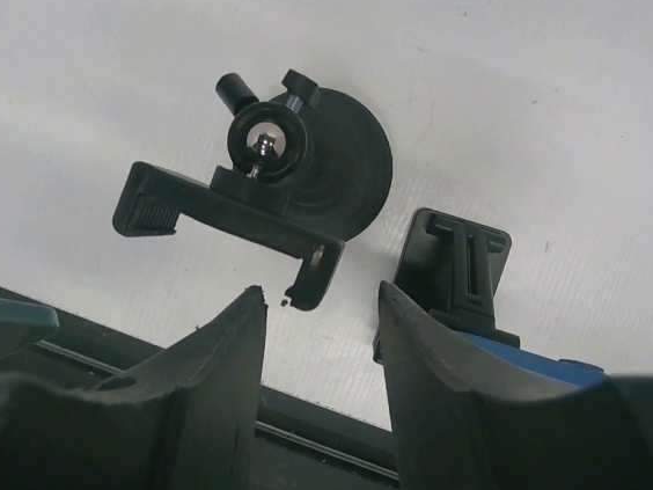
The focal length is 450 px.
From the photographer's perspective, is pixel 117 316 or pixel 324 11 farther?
pixel 117 316

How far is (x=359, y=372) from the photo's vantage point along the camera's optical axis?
0.337 meters

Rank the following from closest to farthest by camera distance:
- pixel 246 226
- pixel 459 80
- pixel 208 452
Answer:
pixel 208 452, pixel 246 226, pixel 459 80

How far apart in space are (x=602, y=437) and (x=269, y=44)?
330mm

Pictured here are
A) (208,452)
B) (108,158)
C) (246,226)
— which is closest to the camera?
(208,452)

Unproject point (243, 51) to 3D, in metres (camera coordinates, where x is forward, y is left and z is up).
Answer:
(0.319, 0.059, 0.138)

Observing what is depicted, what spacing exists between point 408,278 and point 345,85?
14.4 centimetres

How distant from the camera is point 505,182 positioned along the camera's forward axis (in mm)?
317

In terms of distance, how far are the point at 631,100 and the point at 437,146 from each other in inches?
5.33

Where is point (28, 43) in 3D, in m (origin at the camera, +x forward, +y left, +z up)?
(0.328, 0.220, 0.149)

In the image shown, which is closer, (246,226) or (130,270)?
(246,226)

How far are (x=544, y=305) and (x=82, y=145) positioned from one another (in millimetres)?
358

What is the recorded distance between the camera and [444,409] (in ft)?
0.220

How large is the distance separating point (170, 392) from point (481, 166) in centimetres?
29.3

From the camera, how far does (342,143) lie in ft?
1.012

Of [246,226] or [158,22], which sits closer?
[246,226]

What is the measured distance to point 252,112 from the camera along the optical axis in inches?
5.90

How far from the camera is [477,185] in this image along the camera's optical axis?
31.8 cm

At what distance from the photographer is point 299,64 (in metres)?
0.318

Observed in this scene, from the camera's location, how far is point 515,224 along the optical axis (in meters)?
0.319

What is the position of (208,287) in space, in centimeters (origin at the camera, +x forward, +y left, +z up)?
(33.7, 8.8, -3.2)

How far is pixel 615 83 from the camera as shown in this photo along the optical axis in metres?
0.306

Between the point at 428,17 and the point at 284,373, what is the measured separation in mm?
276
